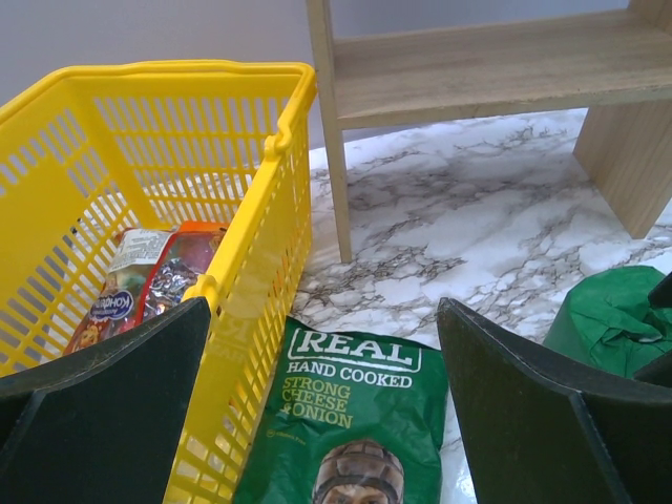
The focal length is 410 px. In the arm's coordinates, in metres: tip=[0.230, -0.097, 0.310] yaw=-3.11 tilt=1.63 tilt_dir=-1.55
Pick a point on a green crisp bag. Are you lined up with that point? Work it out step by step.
Green crisp bag: pixel (351, 431)
Spot straight below the gripper: (359, 489)
Offset right in the image ≈ -0.005 m
Offset up in the image ≈ 0.052 m
Image right, in the arm's axes = (cos(yaw), sin(yaw)) = (cos(-3.11), sin(-3.11)) = (-1.000, -0.032)
Image up, in the arm's axes = (-sin(yaw), cos(yaw)) = (0.032, -1.000)
Move = offset right · image right + offset up · image up = -0.005 · (-1.000, -0.032) + 0.052 · (0.032, -1.000) = (0.007, -0.052) m
Target = tip + move = (0.230, -0.097) + (0.007, -0.052) = (0.237, -0.149) m
Distance to move = √(0.007² + (-0.052)²) = 0.052 m
Lined up (within 0.02 m)? 0.052 ≥ 0.02, so no
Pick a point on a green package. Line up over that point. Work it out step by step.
Green package: pixel (607, 326)
Spot straight below the gripper: (359, 489)
Offset right in the image ≈ 0.211 m
Offset up in the image ≈ 0.097 m
Image right, in the arm's axes = (cos(yaw), sin(yaw)) = (cos(-3.11), sin(-3.11)) = (-1.000, -0.032)
Image up, in the arm's axes = (-sin(yaw), cos(yaw)) = (0.032, -1.000)
Move = offset right · image right + offset up · image up = 0.211 · (-1.000, -0.032) + 0.097 · (0.032, -1.000) = (-0.208, -0.104) m
Target = tip + move = (0.230, -0.097) + (-0.208, -0.104) = (0.022, -0.201) m
Distance to move = √((-0.208)² + (-0.104)²) = 0.233 m
Already lined up (within 0.02 m)? 0.233 ≥ 0.02, so no
